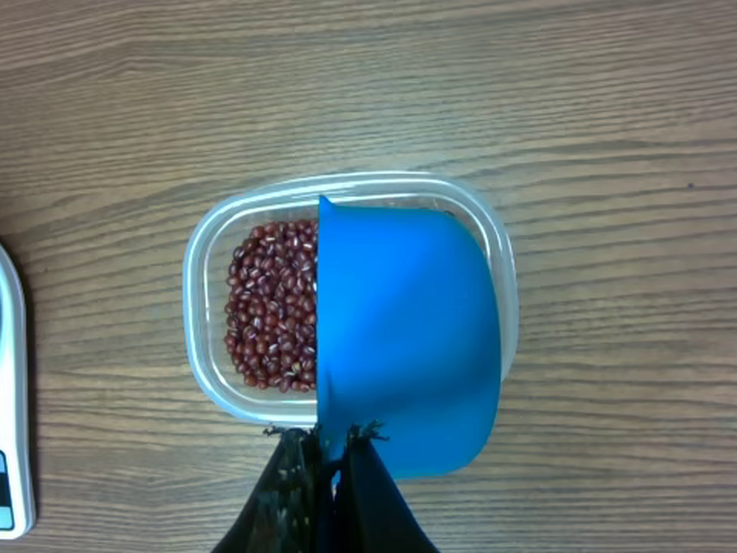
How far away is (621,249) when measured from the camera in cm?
29.5

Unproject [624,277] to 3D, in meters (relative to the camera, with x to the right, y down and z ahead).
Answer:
(0.147, 0.000, 0.295)

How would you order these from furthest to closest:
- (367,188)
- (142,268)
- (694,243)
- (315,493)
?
(142,268) > (694,243) > (367,188) > (315,493)

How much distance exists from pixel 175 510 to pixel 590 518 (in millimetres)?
254

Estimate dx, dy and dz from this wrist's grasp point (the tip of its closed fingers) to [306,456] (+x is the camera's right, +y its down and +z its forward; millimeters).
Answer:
(-4, -6, -17)

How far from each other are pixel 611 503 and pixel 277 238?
0.795ft

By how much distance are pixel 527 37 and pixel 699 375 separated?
22.0 cm

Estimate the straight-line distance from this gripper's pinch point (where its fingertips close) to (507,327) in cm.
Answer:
15.2

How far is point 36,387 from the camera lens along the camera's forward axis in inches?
12.86

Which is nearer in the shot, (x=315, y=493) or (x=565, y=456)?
(x=315, y=493)

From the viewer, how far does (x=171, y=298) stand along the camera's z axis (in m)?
0.319

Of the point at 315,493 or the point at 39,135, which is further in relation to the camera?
the point at 39,135

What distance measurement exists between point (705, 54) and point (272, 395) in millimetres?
310

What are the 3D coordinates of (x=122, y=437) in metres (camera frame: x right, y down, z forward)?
(-0.163, 0.106, 0.320)

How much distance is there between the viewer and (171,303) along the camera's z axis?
31.9 cm

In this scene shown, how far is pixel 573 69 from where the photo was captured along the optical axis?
30.0 centimetres

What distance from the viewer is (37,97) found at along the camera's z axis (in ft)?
1.090

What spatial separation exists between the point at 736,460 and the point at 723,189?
0.151 m

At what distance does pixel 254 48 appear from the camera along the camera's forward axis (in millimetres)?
319

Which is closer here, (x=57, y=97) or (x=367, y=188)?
(x=367, y=188)

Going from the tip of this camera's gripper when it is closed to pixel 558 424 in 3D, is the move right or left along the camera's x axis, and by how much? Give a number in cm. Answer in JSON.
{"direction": "right", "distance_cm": 11.6}

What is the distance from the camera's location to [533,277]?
299mm

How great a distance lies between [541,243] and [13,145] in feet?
1.181

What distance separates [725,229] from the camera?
0.953 feet

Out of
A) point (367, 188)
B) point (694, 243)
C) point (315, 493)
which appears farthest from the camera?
point (694, 243)

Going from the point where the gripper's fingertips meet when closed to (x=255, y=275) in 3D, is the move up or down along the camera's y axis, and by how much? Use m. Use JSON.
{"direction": "up", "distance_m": 0.035}

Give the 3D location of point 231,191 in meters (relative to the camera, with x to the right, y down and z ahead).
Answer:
(-0.089, -0.055, 0.317)
